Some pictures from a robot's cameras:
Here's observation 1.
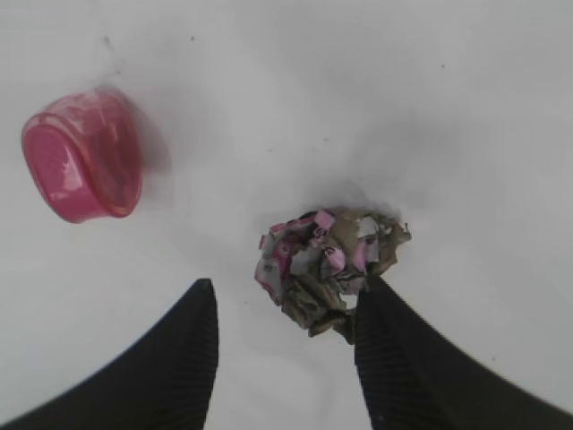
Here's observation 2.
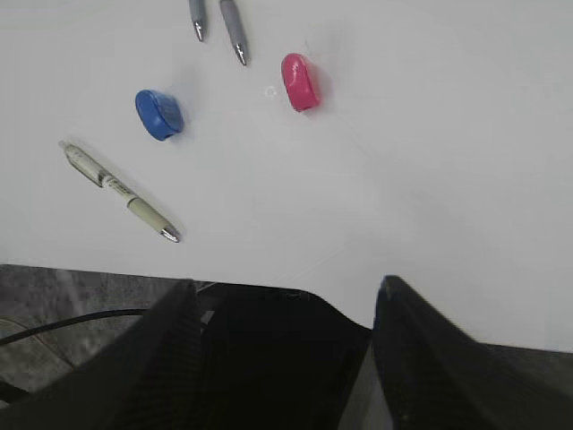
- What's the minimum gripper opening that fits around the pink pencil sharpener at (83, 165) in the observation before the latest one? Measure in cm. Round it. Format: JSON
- {"value_cm": 4}
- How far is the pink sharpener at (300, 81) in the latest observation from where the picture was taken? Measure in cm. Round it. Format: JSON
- {"value_cm": 31}
